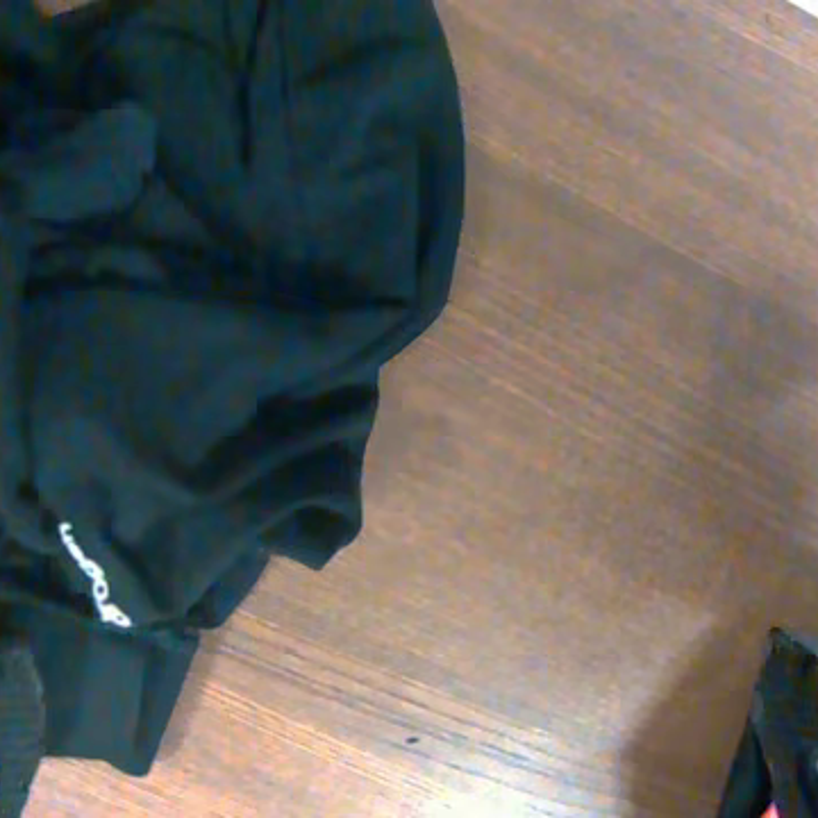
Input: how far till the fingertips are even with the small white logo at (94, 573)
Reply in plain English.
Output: Roughly 5.7 inches.
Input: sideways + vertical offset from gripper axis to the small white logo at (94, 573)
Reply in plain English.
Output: Move the gripper 4.5 inches to the left and 4.0 inches down.
